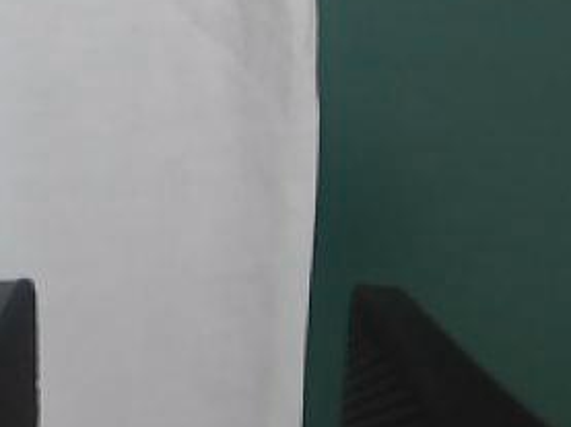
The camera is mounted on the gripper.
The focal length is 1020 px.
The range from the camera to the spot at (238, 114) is 0.262 meters.
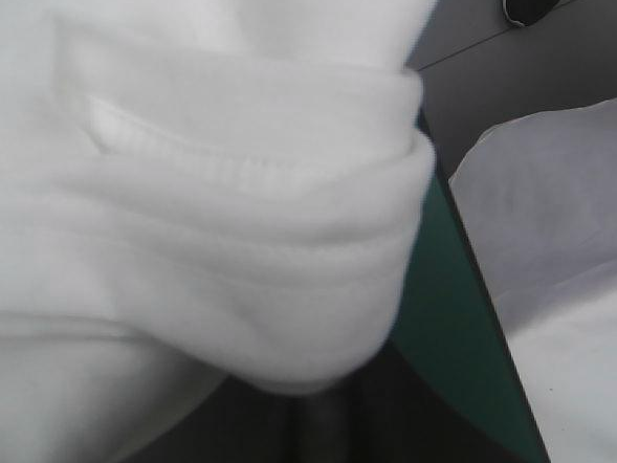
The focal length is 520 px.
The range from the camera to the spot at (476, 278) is 0.168 meters.
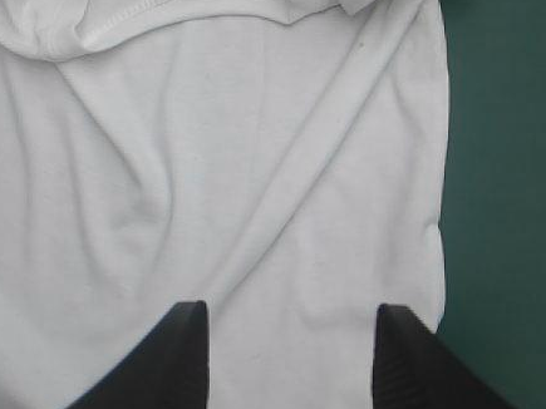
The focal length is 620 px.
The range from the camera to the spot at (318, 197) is 0.371 meters.
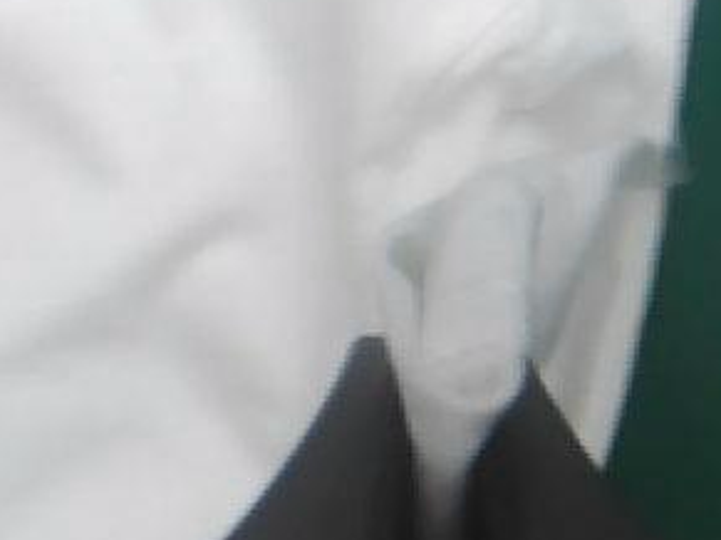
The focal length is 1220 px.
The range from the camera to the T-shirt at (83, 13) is 0.215 meters.
